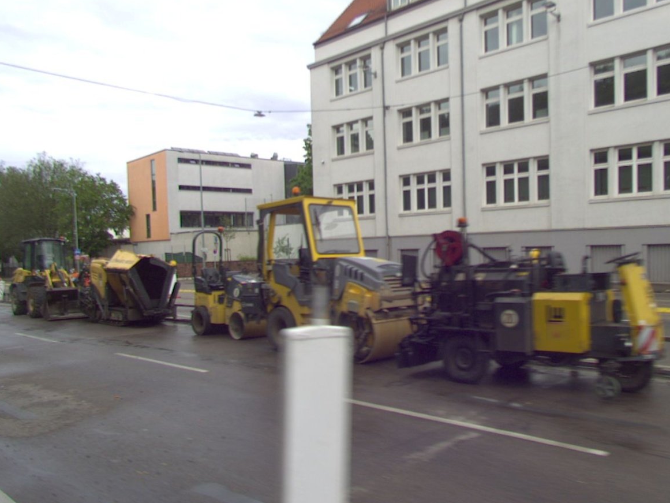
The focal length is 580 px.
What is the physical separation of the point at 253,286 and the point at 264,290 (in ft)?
1.55

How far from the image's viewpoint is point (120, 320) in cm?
1612

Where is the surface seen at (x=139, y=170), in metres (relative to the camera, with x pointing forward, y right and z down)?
(73.92, -24.19, -9.79)

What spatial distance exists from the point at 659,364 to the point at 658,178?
2022 centimetres

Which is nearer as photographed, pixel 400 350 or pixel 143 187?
pixel 400 350

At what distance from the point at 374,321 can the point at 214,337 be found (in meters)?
5.21

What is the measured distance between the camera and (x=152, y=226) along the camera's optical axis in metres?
71.5

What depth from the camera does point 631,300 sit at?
614cm

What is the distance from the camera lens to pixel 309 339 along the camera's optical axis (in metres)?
10.3

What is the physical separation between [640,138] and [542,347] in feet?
67.5

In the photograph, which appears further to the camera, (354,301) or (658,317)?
(354,301)

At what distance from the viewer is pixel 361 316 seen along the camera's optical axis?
8795 mm

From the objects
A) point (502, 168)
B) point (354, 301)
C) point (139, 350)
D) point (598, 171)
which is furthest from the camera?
point (502, 168)

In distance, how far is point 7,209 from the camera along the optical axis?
272ft

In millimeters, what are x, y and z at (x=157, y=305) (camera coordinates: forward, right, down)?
(15627, -4696, 1407)

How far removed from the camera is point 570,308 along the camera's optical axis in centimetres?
632

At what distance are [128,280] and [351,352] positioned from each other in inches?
337

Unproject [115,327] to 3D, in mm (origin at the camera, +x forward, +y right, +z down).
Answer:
(15548, -5749, 1939)

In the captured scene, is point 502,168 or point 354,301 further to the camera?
point 502,168

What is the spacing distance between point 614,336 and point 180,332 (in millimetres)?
10234

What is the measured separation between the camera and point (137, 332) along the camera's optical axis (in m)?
14.0

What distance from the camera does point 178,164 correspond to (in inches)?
2708

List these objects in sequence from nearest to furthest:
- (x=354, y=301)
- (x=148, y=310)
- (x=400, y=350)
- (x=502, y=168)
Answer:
1. (x=400, y=350)
2. (x=354, y=301)
3. (x=148, y=310)
4. (x=502, y=168)
